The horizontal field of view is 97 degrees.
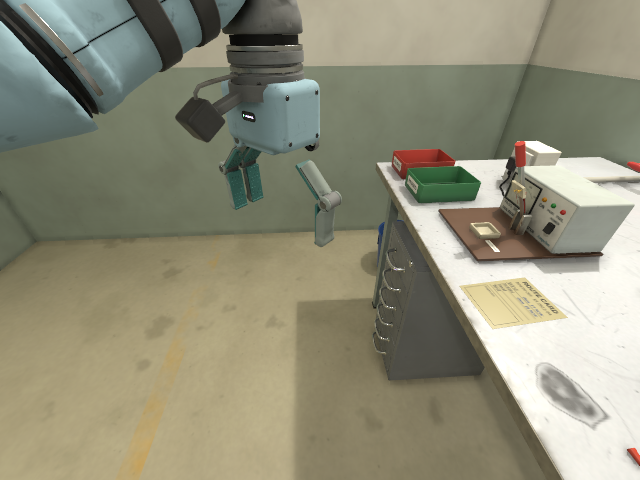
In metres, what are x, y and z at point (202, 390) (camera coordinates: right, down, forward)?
(-0.485, 0.621, 1.179)

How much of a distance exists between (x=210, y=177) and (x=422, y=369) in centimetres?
159.5

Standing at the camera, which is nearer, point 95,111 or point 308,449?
point 95,111

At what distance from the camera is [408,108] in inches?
64.86

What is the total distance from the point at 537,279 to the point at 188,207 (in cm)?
192.7

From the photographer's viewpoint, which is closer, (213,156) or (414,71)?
(414,71)

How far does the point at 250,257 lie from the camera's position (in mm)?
1874

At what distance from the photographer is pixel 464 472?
0.956m

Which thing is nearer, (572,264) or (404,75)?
(572,264)

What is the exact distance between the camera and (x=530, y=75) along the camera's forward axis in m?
1.532

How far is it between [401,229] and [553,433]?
0.721 metres

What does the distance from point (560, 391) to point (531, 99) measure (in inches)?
66.26

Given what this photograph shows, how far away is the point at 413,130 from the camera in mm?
1723

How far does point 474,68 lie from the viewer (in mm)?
1547

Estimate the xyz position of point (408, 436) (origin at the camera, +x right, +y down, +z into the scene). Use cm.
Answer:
(32.3, 71.7, 104.2)

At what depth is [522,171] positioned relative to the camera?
1.991 feet

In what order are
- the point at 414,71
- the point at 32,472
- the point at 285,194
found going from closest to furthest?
the point at 32,472
the point at 414,71
the point at 285,194

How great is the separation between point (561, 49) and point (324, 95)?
114.3 cm

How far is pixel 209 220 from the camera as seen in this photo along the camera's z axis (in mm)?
2008

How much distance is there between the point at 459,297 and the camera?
0.550 metres

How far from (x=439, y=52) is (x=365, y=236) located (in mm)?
1151

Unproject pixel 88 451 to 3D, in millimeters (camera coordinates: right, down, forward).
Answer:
(-817, 747, 1008)

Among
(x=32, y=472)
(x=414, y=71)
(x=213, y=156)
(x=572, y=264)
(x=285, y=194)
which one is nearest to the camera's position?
(x=572, y=264)
